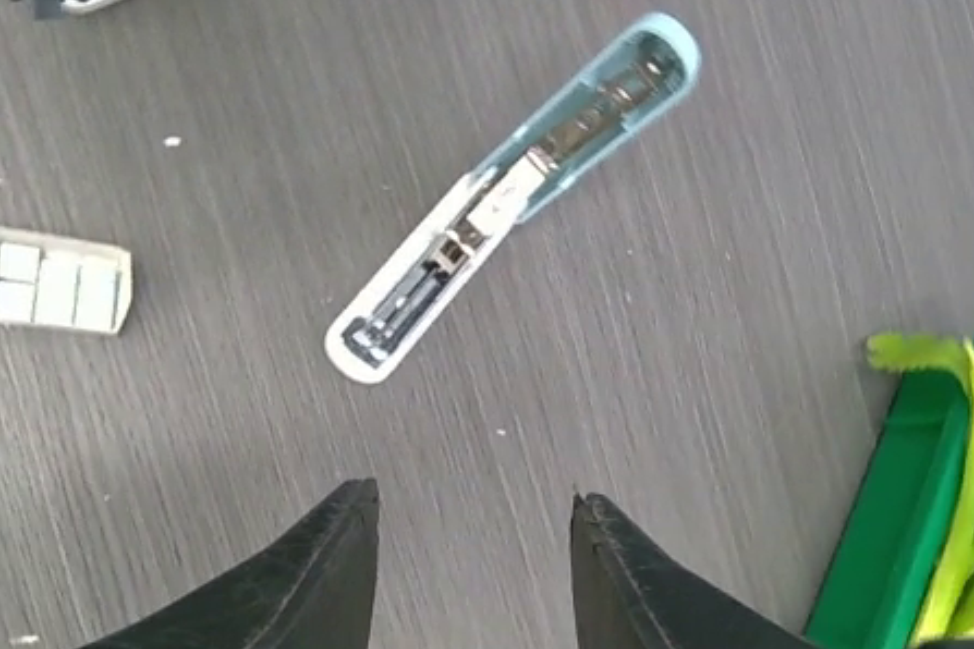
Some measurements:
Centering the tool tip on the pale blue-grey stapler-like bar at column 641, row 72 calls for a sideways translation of 5.3 cm to the right.
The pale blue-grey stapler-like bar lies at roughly 28.3 cm from the camera.
